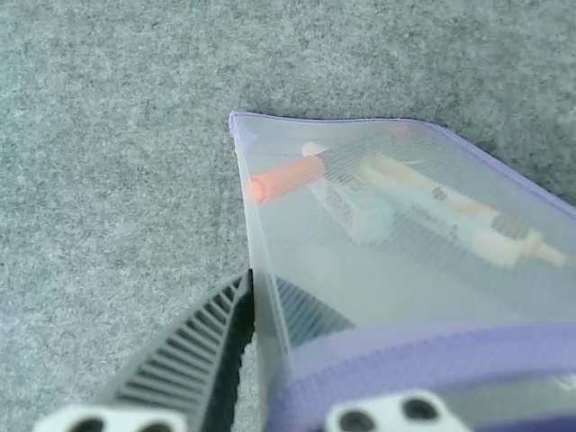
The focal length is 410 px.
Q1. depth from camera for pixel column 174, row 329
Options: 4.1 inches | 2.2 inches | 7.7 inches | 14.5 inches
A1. 4.1 inches

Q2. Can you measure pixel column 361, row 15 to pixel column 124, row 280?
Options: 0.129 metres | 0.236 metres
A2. 0.236 metres

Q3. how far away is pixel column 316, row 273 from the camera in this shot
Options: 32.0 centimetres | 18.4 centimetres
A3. 18.4 centimetres

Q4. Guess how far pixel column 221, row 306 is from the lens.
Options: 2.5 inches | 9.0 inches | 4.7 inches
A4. 4.7 inches

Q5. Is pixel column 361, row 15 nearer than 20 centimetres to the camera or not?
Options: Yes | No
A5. No

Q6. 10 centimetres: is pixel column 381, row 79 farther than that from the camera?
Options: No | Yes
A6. Yes

